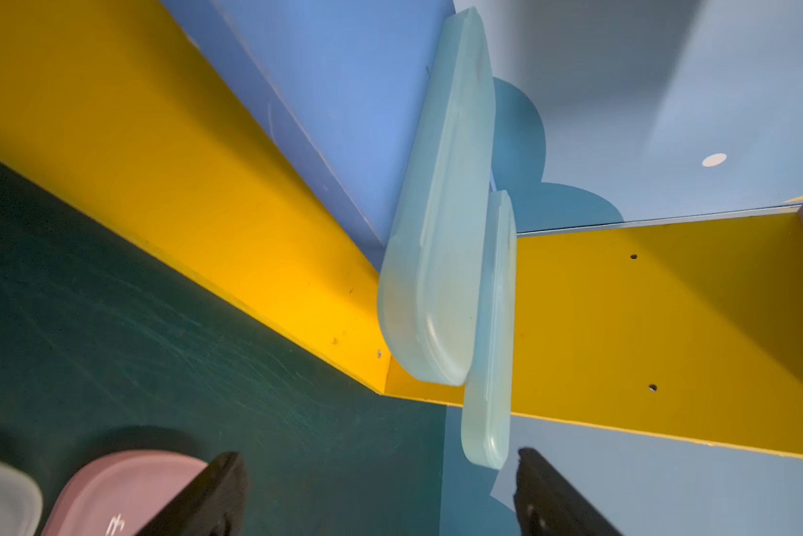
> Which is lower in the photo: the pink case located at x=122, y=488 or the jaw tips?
The pink case located at x=122, y=488 is lower in the photo.
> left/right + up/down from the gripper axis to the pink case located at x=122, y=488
In the gripper's frame, pointing the fingers straight at the pink case located at x=122, y=488 calls for a shift of 127 millimeters to the left and 72 millimeters down.
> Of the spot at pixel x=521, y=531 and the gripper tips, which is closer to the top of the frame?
The gripper tips are closer to the top edge than the spot at pixel x=521, y=531.
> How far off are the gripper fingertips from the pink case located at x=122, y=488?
About 150 millimeters from the pink case located at x=122, y=488.
